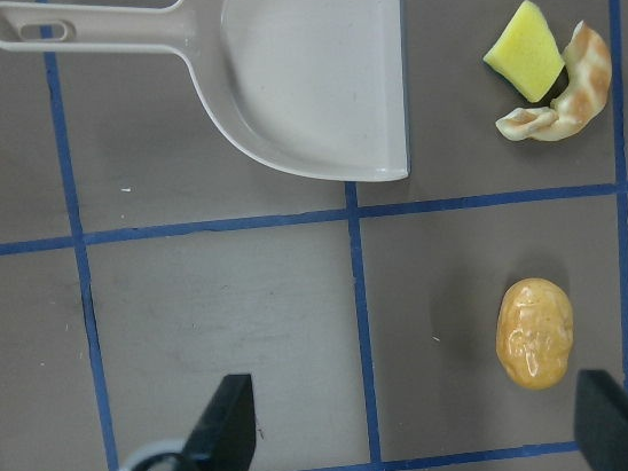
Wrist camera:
Does the yellow sponge near 525,56 measure under 7cm across? Format: JSON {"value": true}
Horizontal direction for moving the yellow sponge near 525,56 to the dustpan handle near 75,28? (left/right)
Format: JSON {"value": "left"}
